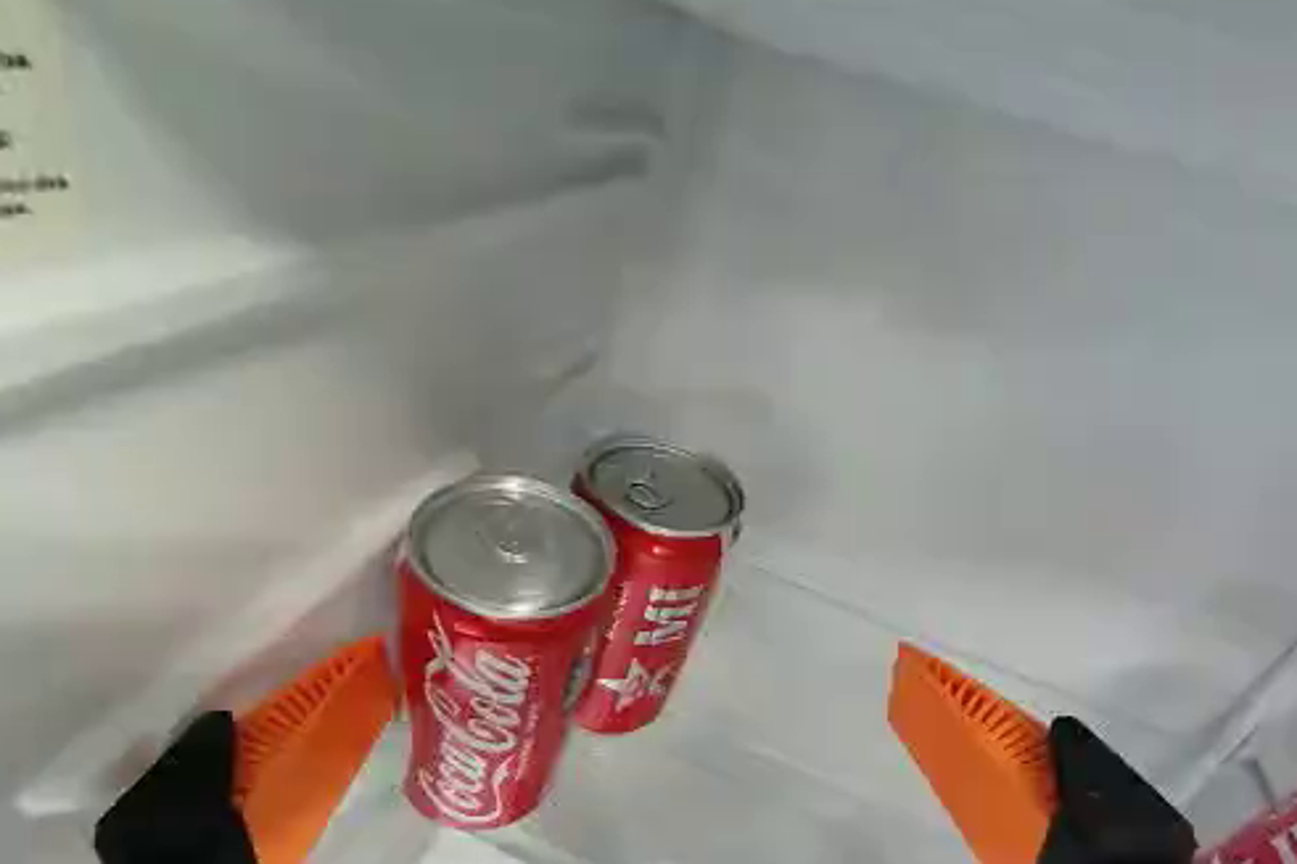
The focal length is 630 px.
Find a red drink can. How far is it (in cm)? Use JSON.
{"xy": [503, 574], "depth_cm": 15.8}
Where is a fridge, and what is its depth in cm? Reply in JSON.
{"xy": [1002, 199], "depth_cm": 25.8}
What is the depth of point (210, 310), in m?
0.108
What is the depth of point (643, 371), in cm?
34.2
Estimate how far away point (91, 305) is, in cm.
9.0
